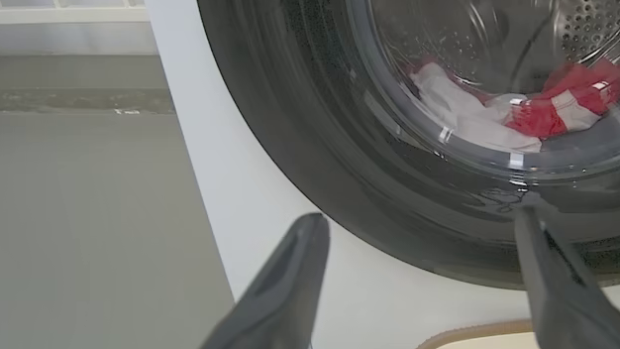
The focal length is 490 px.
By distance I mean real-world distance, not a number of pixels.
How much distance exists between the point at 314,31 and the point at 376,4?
6.3 centimetres

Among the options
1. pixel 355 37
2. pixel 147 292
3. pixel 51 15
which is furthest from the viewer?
pixel 51 15

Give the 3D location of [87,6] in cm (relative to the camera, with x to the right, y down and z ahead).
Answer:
(-47.7, -36.9, 117.2)

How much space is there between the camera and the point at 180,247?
854 millimetres

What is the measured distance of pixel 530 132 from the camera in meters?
0.411

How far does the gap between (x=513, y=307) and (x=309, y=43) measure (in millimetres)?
324

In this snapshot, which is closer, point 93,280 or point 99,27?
point 93,280

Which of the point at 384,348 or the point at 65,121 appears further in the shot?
the point at 65,121

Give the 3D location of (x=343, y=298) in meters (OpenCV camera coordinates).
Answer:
(0.033, 0.125, 0.507)

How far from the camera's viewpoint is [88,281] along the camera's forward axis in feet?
2.714

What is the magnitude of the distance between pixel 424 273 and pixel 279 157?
18.7 cm

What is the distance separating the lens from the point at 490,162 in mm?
401

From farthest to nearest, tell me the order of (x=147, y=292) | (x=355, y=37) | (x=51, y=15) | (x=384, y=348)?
1. (x=51, y=15)
2. (x=147, y=292)
3. (x=384, y=348)
4. (x=355, y=37)

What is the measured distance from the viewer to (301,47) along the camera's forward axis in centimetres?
34.1

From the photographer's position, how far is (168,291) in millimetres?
776

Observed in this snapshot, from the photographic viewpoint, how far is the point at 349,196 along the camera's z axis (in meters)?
0.386

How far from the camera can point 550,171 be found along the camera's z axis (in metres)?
0.384

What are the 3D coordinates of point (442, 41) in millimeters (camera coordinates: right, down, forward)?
(111, -115, 404)

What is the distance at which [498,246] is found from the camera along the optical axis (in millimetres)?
378

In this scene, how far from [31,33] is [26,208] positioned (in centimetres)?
54.3

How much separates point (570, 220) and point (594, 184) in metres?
0.036

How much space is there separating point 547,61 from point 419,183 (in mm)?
162

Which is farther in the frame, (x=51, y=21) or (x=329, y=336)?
(x=51, y=21)
